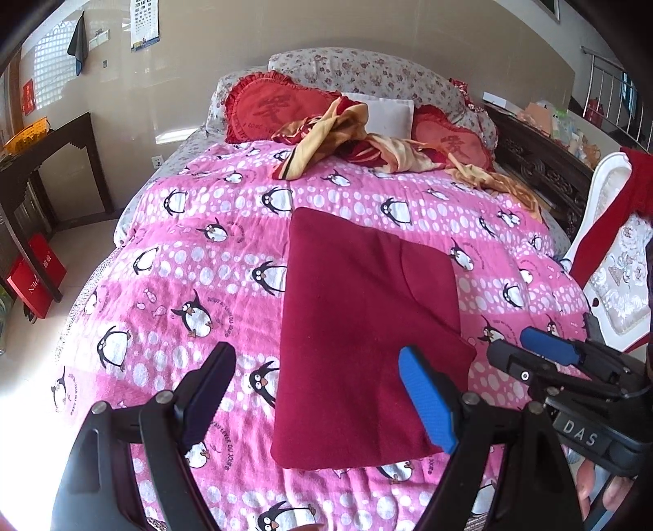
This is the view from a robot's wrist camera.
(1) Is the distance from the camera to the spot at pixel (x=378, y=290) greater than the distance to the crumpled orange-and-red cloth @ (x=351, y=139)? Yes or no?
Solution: No
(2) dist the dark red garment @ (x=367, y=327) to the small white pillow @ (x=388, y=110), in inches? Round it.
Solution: 35 inches
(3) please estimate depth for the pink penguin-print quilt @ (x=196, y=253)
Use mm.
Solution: 304 millimeters
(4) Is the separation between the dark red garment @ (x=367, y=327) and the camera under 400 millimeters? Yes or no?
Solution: Yes
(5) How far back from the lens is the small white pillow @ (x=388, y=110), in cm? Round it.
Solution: 75 centimeters
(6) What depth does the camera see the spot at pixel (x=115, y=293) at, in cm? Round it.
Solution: 26 centimeters
